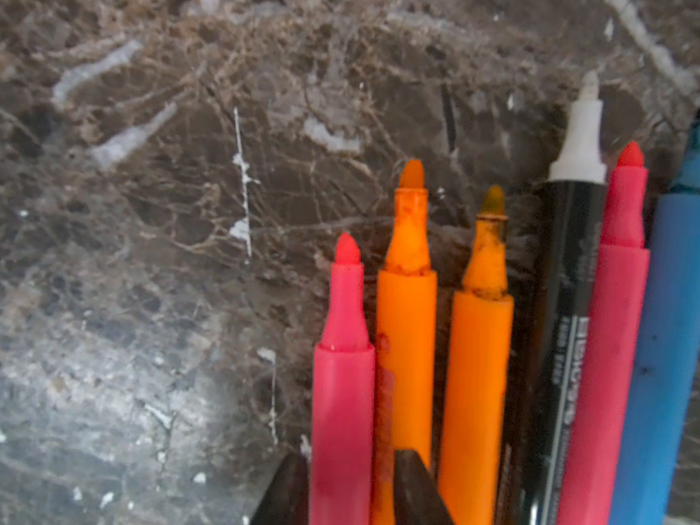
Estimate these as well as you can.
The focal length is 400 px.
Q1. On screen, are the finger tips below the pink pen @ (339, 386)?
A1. yes

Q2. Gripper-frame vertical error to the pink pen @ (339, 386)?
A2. up 18mm

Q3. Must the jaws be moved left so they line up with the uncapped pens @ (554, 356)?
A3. no

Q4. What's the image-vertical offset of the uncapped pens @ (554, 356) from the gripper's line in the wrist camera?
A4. up 19mm

